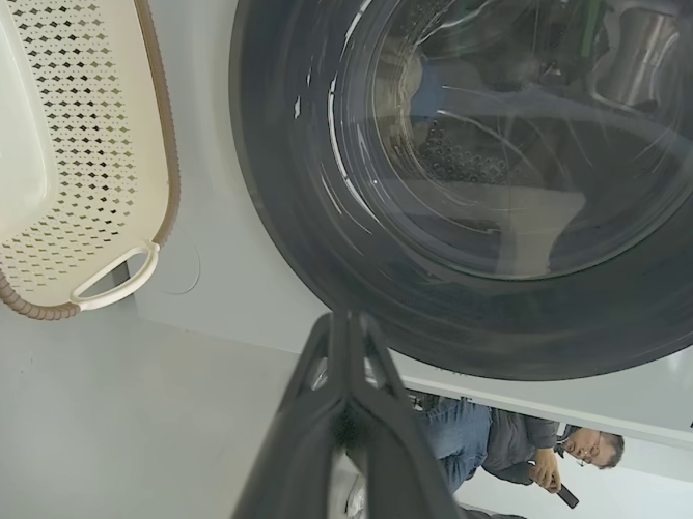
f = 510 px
**Let me know the depth of the point at <286, 8>. Use a full sentence.**
The camera's distance to the point at <286, 8> comes out to 39.1 cm.

**Tell me the distance from the viewpoint to the point at <564, 26>. Use a full sentence.**
Seen from the camera, the point at <564, 26> lies at a depth of 40.1 cm.

**Say how far the point at <602, 238> is from the point at <666, 142>. Use a full sentence.**
A string stretched from the point at <602, 238> to the point at <666, 142> would measure 9.2 cm.

**I want to know how far the point at <181, 182> is from the camera. Use a full sentence.**
From where the picture was taken, the point at <181, 182> is about 51.5 cm away.

**What's the depth of the point at <25, 255> in this frame? Use a full sentence.**
The point at <25, 255> has a depth from the camera of 46.3 cm.

**How far does the point at <602, 238> lie from the point of view of this shot? Use a full sentence.**
The point at <602, 238> is at a depth of 44.0 cm.

**Depth to the point at <666, 142>, please. Use a full sentence.**
From where the picture was taken, the point at <666, 142> is about 40.2 cm away.

**Give me the depth of the point at <571, 124>. Use a full sentence.**
Along the camera's viewing axis, the point at <571, 124> is 42.7 cm out.

